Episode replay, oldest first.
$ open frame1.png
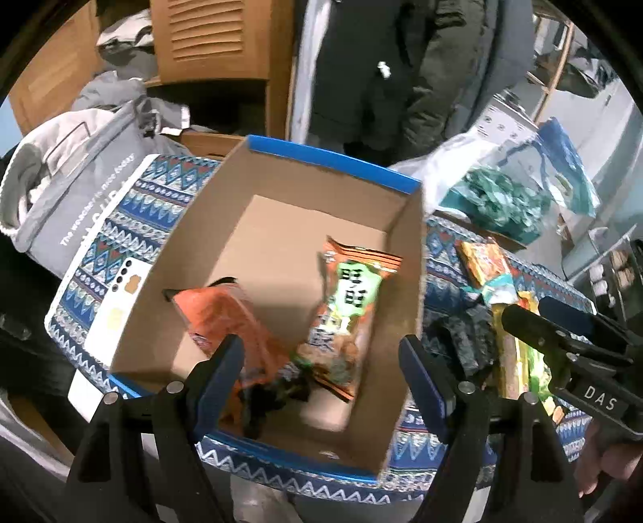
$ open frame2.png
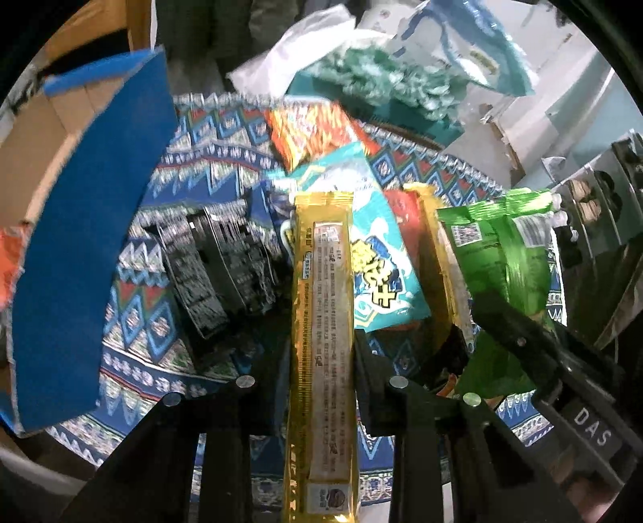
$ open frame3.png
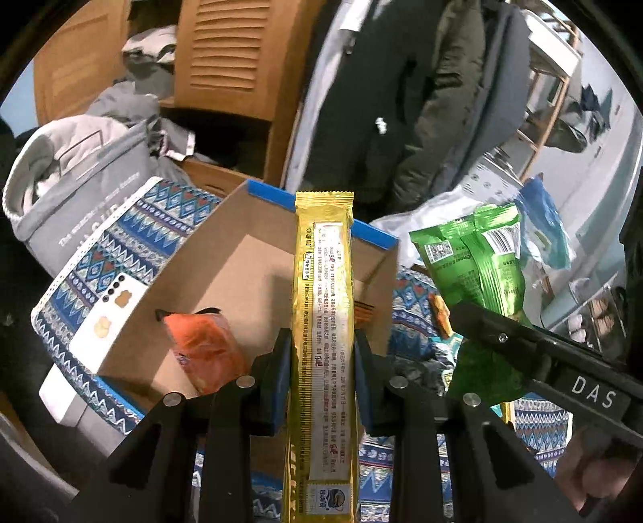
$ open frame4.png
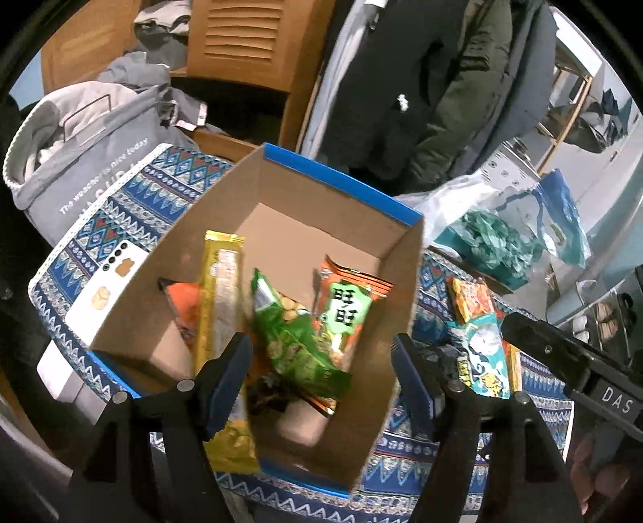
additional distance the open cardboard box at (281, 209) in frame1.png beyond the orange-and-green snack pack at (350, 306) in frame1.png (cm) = 12.5
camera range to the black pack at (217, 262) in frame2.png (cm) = 15.1
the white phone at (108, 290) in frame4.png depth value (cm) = 24.0
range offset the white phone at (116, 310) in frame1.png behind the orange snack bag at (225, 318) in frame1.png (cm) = 4.6
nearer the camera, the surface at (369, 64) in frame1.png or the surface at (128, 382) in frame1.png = surface at (128, 382) in frame1.png
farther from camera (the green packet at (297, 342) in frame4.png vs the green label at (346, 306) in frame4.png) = green label
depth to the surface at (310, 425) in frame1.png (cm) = 23.1
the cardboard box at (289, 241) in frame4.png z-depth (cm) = 35.0
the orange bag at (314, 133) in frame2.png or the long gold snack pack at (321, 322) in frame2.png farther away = orange bag
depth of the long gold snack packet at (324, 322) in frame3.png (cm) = 11.3
